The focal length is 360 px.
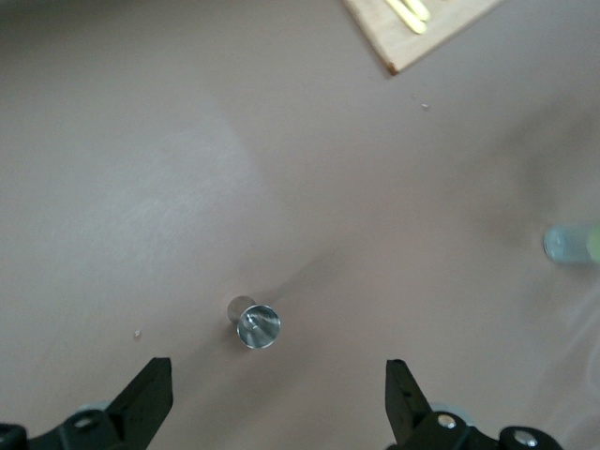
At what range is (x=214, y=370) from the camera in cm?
49.3

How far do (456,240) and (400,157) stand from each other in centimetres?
17.5

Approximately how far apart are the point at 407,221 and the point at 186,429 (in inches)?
17.60

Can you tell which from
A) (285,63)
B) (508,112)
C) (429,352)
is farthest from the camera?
(508,112)

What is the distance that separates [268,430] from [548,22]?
3.014 feet

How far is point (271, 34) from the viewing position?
54.2cm

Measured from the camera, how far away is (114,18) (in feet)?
1.56

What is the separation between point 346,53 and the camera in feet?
1.90

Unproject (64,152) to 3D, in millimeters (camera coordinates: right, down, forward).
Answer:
(-298, -96, 449)

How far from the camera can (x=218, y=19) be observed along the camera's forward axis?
0.52m

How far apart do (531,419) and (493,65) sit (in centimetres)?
66.4

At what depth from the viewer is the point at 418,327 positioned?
598 millimetres

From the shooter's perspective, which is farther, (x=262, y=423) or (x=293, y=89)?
(x=293, y=89)

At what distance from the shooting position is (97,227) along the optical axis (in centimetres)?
45.6

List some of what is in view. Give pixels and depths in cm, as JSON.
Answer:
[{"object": "small metal jigger", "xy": [255, 324], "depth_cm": 40.8}, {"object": "wooden cutting board", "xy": [441, 38], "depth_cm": 62.1}, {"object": "green-sleeved bottle", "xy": [572, 242], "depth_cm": 65.5}]

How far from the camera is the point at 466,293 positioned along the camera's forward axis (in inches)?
24.90

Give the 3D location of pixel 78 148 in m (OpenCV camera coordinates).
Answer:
(-0.283, -0.102, 0.454)
